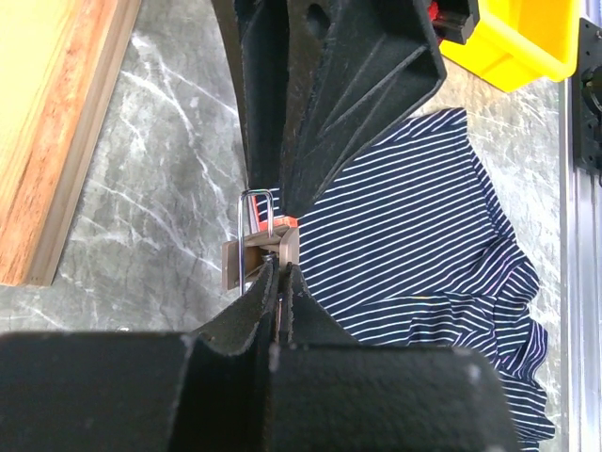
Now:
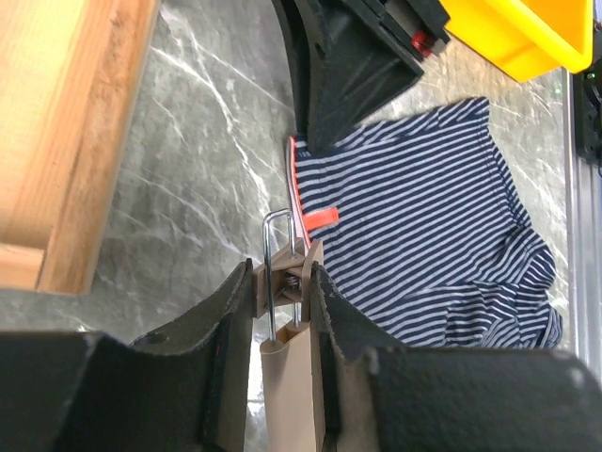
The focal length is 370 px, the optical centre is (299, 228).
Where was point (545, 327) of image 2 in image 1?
[525, 342]
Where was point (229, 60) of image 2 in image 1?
[194, 80]
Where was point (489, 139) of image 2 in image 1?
[469, 150]
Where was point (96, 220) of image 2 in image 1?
[39, 222]
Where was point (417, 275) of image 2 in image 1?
[380, 283]
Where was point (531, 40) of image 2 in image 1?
[506, 51]
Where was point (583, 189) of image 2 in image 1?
[582, 200]
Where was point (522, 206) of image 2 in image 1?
[505, 217]
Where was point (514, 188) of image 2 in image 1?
[496, 199]
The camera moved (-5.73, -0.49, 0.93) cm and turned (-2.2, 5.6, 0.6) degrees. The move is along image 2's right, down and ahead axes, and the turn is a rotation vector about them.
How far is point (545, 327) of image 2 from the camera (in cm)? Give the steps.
Same point in image 1: (525, 342)
Lens distortion: small
Without the rotation = (525, 342) rotated by (2.2, -5.6, -0.6) degrees = (477, 319)
Shift in x = 477 - 545 = -68 px
Pixels from centre = 477 - 299 = 178 px
Depth = (focal length * move right - pixels from centre * move ahead) / shift = (370 * (-5.73) - 178 * 0.93) / (-68) = (-2120.1 - 165.54) / (-68) = -2285.64 / (-68) = 33.6 cm
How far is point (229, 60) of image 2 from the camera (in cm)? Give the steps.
Same point in image 1: (194, 80)
Lens distortion: small
Without the rotation = (194, 80) rotated by (2.2, -5.6, -0.6) degrees = (150, 59)
Shift in x = 150 - 229 = -79 px
Pixels from centre = 150 - 299 = -149 px
Depth = (focal length * move right - pixels from centre * move ahead) / shift = (370 * (-5.73) - (-149) * 0.93) / (-79) = (-2120.1 - (-138.57)) / (-79) = -1981.53 / (-79) = 25.1 cm
